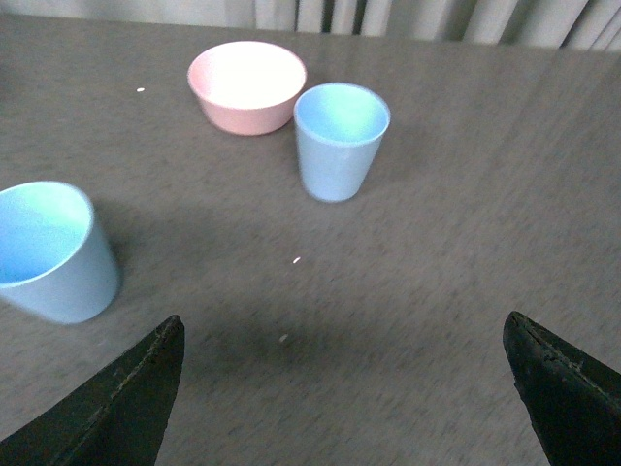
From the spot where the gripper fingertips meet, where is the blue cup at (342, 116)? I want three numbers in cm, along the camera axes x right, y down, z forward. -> [2.0, -13.1, 24.5]
